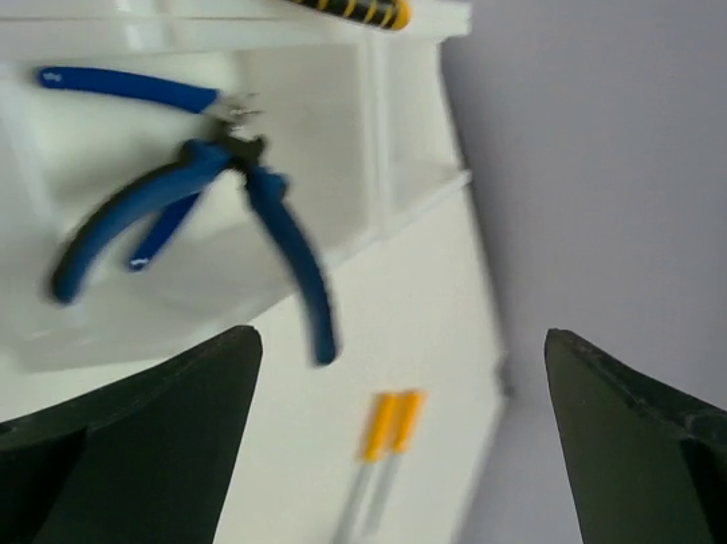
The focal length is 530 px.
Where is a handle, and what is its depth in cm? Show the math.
Pixel: (189, 98)
Opposite edges: (35, 71), (214, 101)
Size in pixels = sqrt((214 - 35)**2 + (101 - 71)**2) = 181 px
True size ~ 7.9 cm
Depth = focal length * true size / size in pixels = 530 * 7.9 / 181 = 23.1 cm
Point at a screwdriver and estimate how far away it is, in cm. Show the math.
Pixel: (409, 403)
Opposite edges: (372, 533), (413, 390)
Size in pixels = sqrt((413 - 372)**2 + (533 - 390)**2) = 149 px
True size ~ 15.2 cm
Depth = focal length * true size / size in pixels = 530 * 15.2 / 149 = 54.1 cm
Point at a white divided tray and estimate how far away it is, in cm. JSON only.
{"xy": [353, 121], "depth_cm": 29.0}
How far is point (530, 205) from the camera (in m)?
0.664
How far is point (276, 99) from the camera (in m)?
0.305
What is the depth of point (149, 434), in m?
0.092
